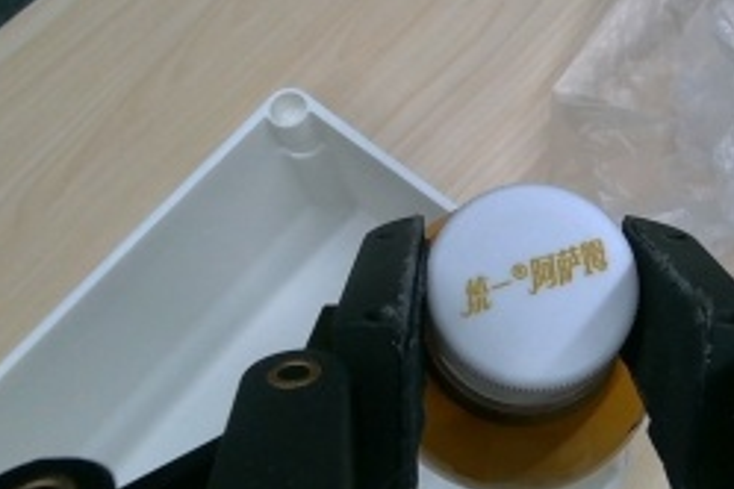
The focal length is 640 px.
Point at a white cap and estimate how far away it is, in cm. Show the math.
Location: (532, 257)
Endpoints: (428, 298), (635, 298)
Apparent size = 635 − 428 = 207 px
Physical size ≈ 2.9 cm
Depth = focal length × physical size ÷ apparent size = 640 × 2.9 ÷ 207 = 9.0 cm
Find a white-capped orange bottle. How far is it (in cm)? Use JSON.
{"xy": [517, 316], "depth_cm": 8.7}
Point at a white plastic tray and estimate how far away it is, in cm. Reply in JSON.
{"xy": [110, 390], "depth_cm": 28.9}
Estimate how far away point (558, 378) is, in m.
0.08
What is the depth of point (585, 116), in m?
0.31
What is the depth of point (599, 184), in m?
0.29
